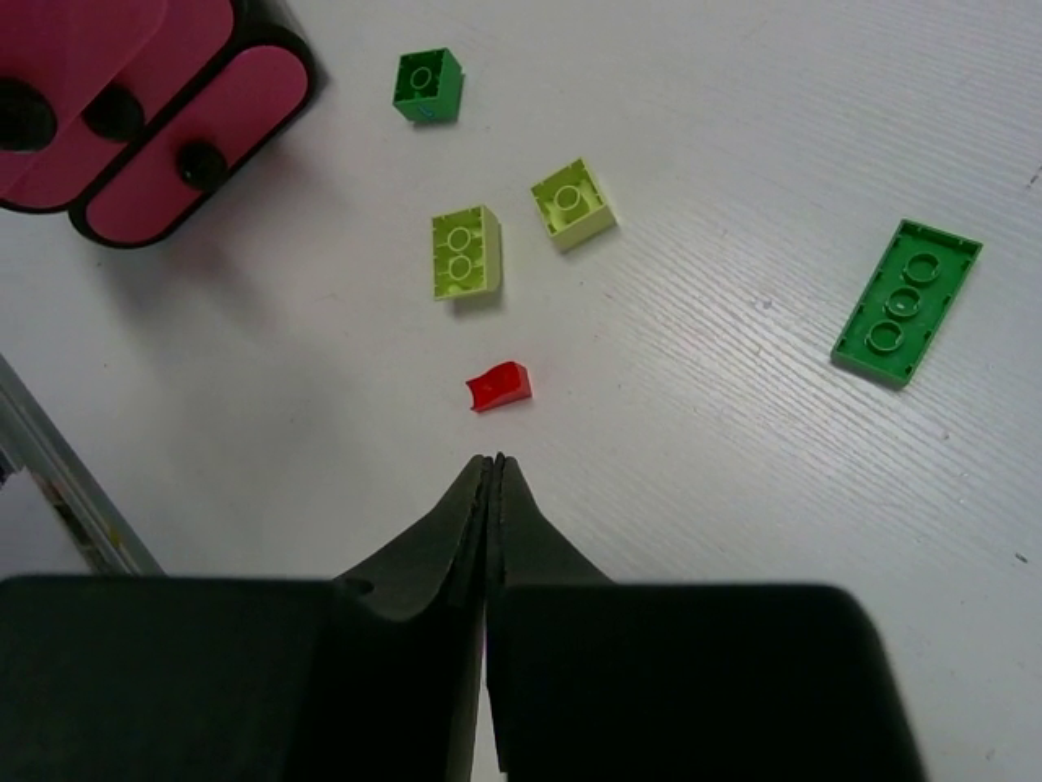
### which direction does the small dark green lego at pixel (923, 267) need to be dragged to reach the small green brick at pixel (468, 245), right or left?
Left

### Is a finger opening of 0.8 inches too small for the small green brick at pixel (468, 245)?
Yes

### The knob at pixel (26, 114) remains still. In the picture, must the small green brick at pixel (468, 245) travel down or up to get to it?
Up

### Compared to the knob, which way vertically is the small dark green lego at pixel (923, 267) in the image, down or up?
Down

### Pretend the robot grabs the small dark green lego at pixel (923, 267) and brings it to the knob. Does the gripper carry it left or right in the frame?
Left

